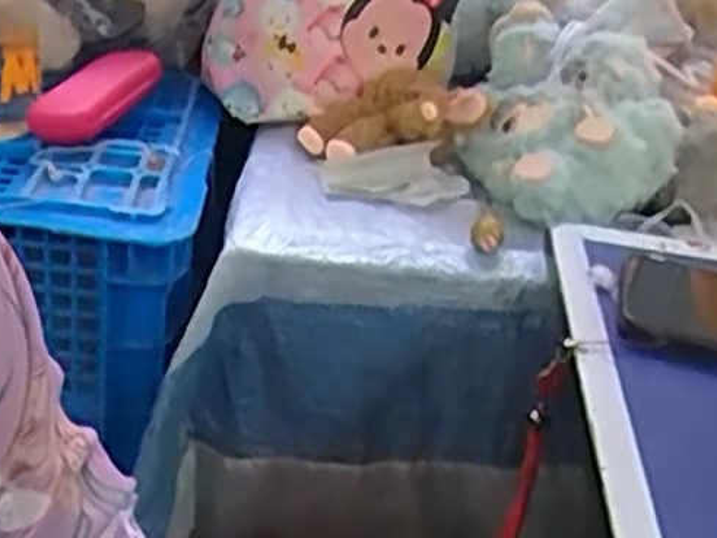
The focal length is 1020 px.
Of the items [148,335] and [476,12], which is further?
[476,12]

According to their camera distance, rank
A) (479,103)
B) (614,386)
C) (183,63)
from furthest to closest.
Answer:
(183,63) > (479,103) > (614,386)

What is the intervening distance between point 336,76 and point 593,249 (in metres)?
0.233

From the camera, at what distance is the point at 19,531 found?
32.7 cm

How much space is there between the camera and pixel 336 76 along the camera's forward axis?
0.745 meters

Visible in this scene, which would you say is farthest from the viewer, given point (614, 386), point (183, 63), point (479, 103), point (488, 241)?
point (183, 63)

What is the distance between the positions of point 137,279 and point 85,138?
0.444ft

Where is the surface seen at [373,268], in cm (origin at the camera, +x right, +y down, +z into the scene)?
(0.9, 0.0, 62.5)

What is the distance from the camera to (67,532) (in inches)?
13.69

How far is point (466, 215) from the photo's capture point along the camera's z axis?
692 millimetres

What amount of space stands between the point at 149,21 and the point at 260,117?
0.143m

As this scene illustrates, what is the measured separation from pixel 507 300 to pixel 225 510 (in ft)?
0.870

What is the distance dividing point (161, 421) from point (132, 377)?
5.4cm

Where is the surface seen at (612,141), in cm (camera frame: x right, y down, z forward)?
(16.3, -8.2, 66.0)

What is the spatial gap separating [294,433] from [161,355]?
10.3 cm

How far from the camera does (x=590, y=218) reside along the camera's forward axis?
67.8 cm

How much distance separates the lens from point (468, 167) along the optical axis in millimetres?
741

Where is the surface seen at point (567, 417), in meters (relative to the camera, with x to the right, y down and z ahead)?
(0.112, 0.080, 0.553)

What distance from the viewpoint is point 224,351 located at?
667 millimetres

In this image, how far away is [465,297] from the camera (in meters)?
0.626

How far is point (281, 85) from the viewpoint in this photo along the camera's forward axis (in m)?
0.745

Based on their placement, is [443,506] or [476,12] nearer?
[443,506]

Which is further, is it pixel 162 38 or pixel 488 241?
pixel 162 38
